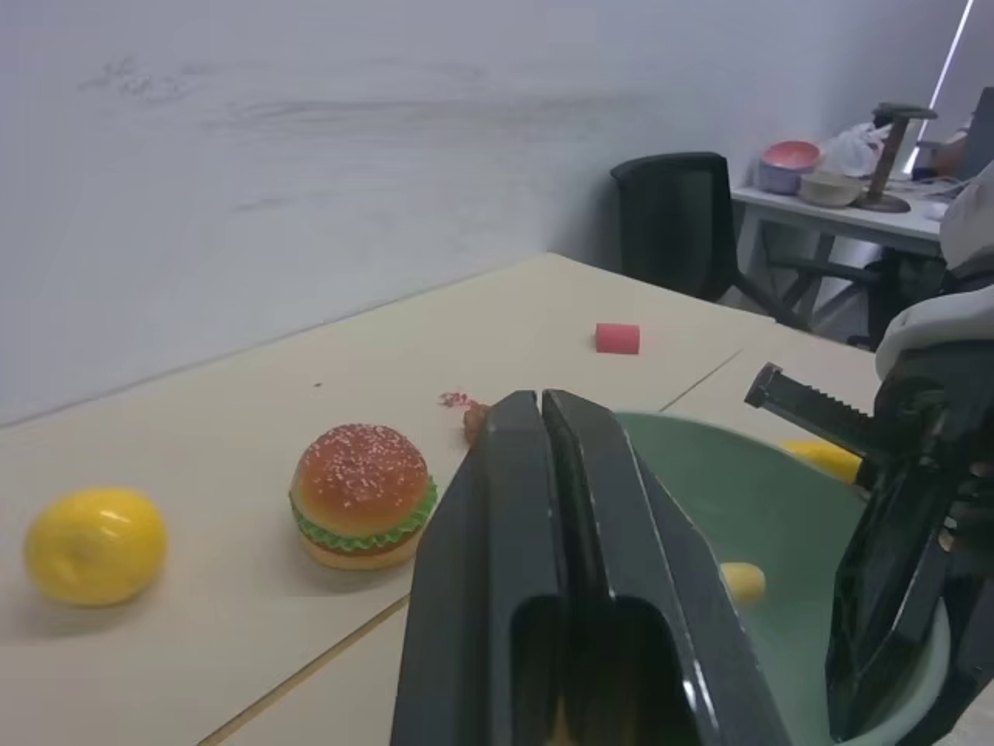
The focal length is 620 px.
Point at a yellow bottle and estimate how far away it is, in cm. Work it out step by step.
Pixel: (95, 544)
Opposite edges: (95, 488), (95, 605)
Apparent size = 605 - 488 = 117 px
Actual size ≈ 5.9 cm
Distance = focal length · actual size / apparent size = 620 · 5.9 / 117 = 31.3 cm
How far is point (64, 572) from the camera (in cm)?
30.0
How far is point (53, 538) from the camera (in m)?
0.30
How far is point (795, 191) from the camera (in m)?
1.30
